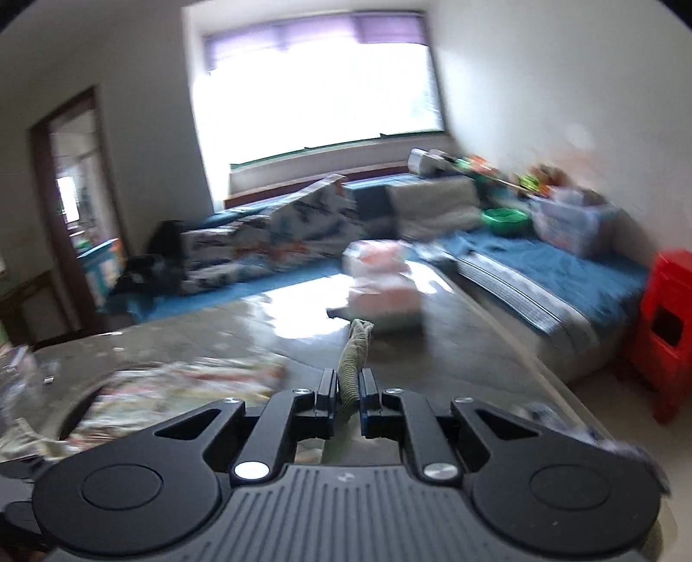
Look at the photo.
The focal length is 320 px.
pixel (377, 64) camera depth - 2.4 m
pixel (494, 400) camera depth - 0.3 m
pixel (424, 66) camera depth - 2.4 m
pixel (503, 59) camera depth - 1.5 m
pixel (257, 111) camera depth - 2.5 m
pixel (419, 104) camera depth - 2.6 m
